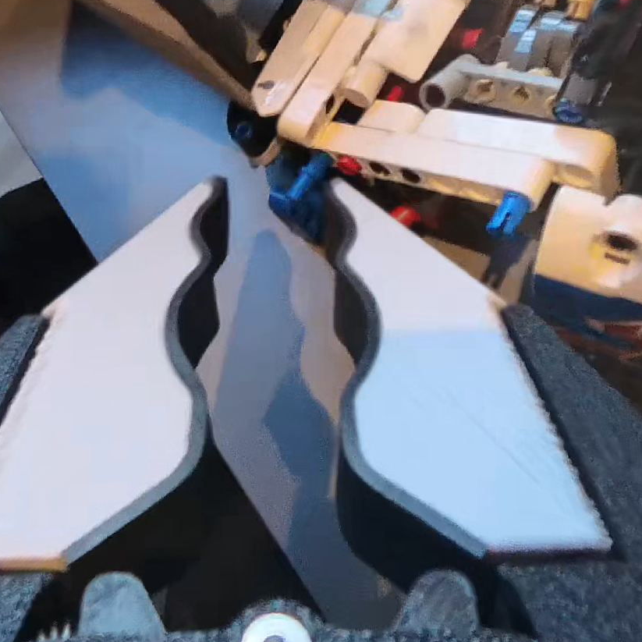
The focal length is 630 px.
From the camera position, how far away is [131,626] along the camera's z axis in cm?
5.9

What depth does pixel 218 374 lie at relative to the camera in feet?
0.599

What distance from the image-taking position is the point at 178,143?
21.6 centimetres

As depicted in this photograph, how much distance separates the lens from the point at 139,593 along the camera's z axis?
2.41 inches

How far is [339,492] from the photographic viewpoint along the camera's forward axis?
0.085m
